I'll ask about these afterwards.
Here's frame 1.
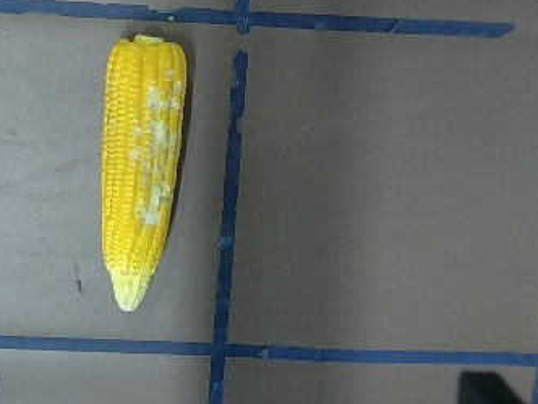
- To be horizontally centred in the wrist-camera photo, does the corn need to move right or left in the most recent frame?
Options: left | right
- right
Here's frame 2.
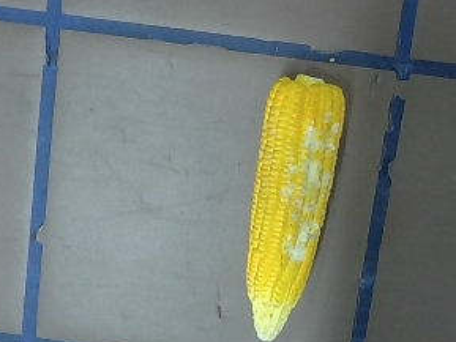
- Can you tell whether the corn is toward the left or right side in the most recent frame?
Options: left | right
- right
